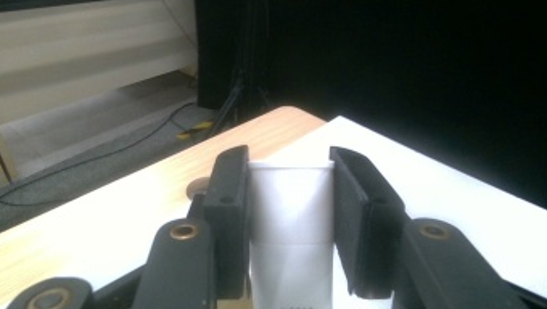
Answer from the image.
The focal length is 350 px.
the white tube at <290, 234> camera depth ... 3.7 in
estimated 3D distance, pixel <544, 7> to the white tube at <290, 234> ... 34.0 in
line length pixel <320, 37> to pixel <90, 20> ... 33.5 in
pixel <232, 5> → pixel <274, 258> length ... 56.8 in
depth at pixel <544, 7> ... 27.9 in
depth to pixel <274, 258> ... 3.7 in
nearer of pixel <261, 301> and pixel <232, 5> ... pixel <261, 301>
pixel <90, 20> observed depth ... 49.7 in
